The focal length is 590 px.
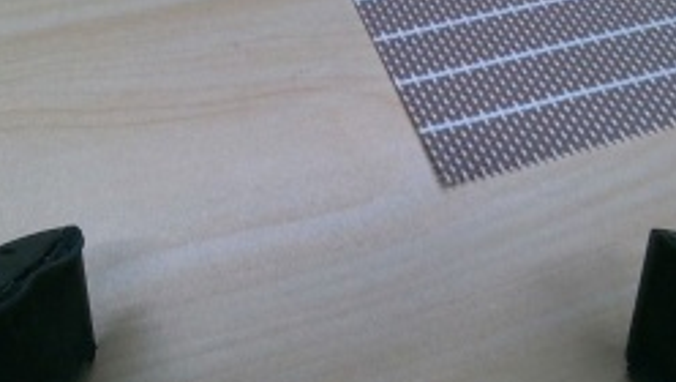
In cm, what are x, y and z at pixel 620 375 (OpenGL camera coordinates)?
(4.5, -3.0, -9.5)

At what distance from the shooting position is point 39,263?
73 millimetres

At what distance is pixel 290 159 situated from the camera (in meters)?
0.114

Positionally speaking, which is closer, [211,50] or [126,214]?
[126,214]

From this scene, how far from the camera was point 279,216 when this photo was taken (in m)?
0.107

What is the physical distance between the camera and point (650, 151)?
0.386 ft

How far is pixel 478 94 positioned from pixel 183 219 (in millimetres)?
64

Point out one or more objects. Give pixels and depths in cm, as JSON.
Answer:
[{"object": "striped placemat", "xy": [609, 12], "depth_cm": 13.7}]

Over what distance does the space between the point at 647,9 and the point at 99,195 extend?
12.4 cm

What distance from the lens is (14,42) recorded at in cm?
12.7

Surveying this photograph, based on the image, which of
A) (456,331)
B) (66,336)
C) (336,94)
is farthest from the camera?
(336,94)

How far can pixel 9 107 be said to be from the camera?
11.8 centimetres

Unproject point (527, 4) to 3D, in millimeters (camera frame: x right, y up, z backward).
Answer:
(42, 42, -137)

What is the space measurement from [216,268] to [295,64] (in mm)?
48

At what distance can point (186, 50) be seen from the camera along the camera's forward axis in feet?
0.417

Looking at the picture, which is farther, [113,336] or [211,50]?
[211,50]

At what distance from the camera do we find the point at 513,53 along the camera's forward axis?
129 mm
